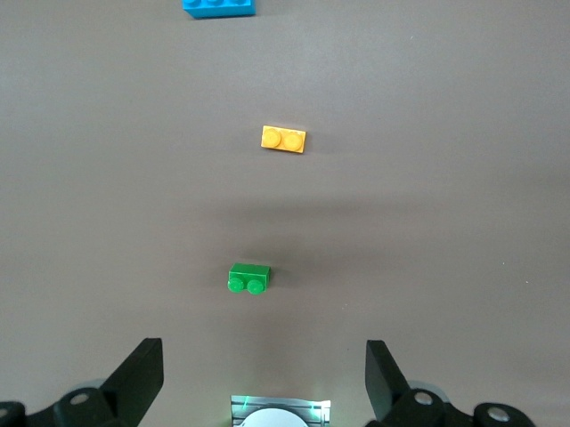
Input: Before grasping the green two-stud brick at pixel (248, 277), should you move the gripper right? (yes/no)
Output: no
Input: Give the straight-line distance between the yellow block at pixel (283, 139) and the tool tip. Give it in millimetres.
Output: 376 millimetres
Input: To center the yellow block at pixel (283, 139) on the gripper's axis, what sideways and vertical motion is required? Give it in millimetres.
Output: 4 millimetres to the right and 145 millimetres up
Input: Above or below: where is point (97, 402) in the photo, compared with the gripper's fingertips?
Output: below
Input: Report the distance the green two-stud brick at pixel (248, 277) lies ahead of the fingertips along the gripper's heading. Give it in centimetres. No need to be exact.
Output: 39 centimetres
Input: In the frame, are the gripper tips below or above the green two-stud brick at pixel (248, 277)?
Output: below
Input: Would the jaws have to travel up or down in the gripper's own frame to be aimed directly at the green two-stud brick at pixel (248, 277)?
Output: down
